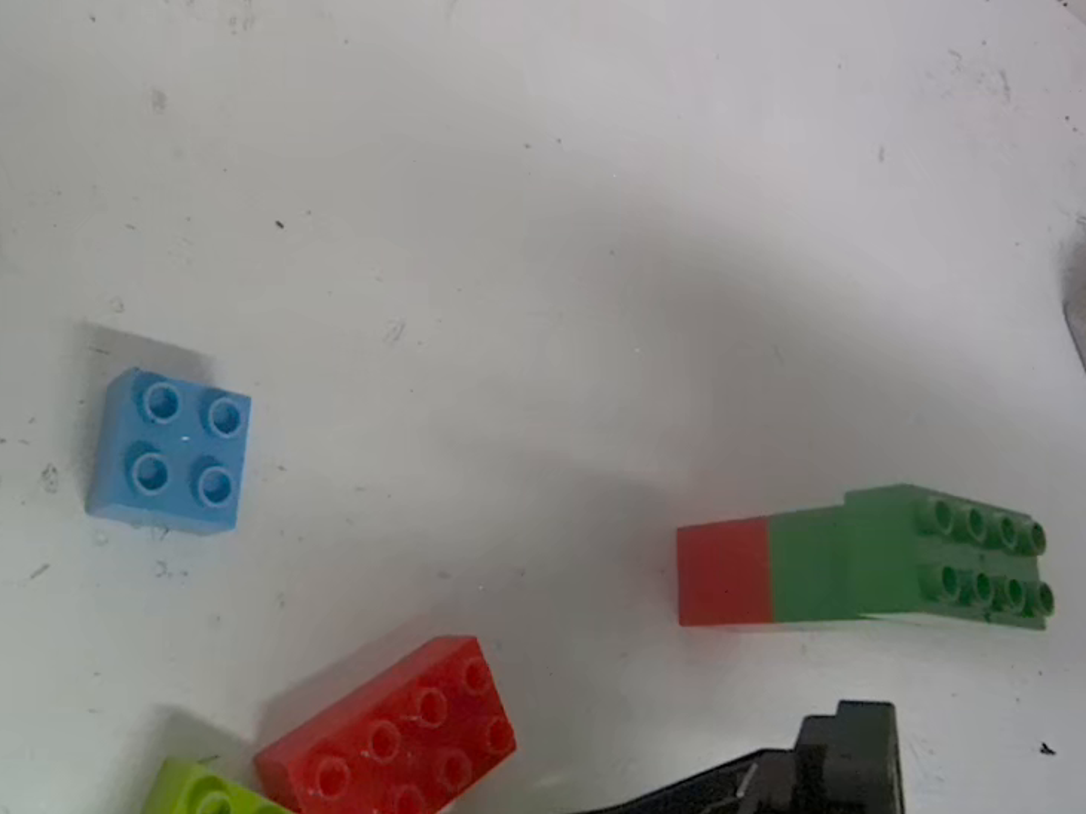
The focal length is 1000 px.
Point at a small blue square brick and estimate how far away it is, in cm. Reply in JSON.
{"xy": [165, 476], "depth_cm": 23.3}
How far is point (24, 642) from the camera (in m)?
0.230
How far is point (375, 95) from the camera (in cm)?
32.0
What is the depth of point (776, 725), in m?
0.359
